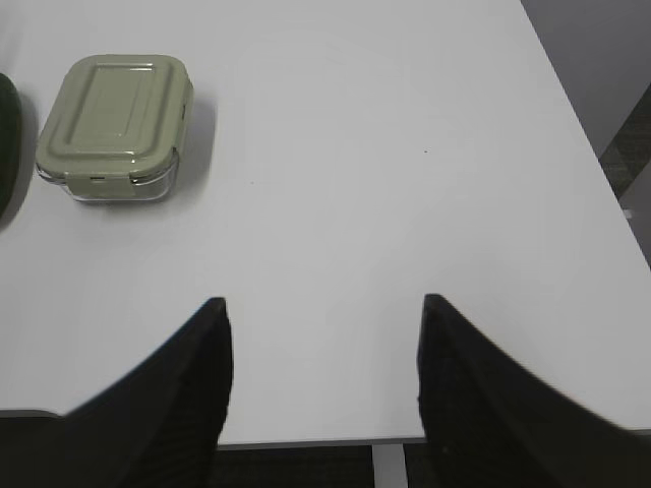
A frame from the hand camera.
Query: 0.2 m wide hole, the lunch box pass or not
Result: yes
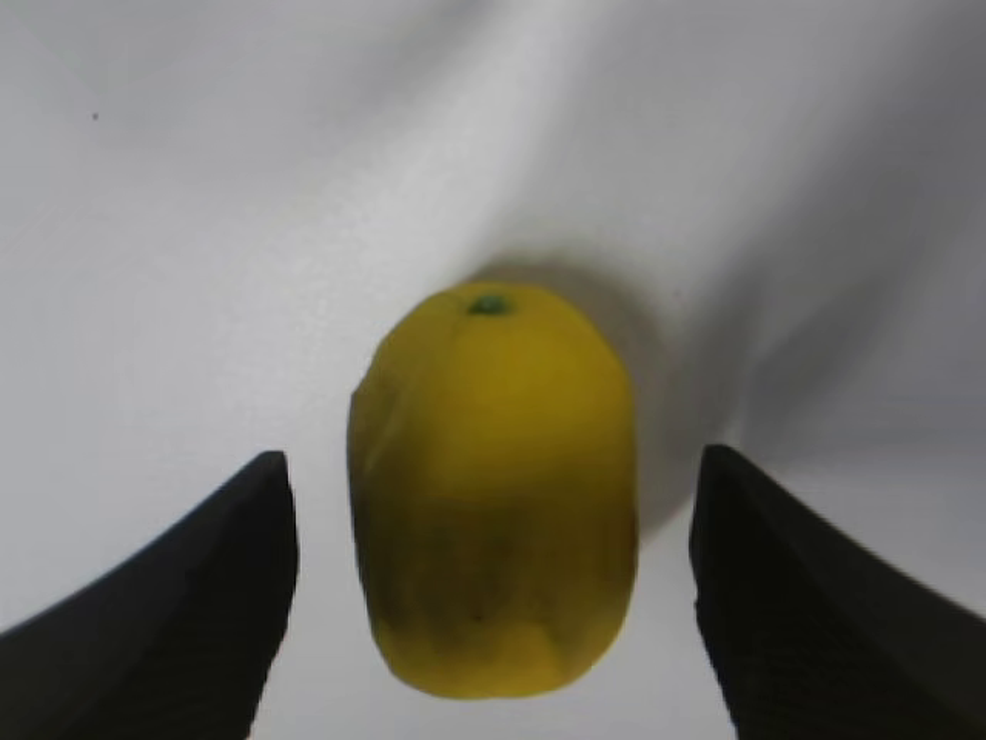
Query: 0.02 m wide hole, the lemon pass or not
Result: no
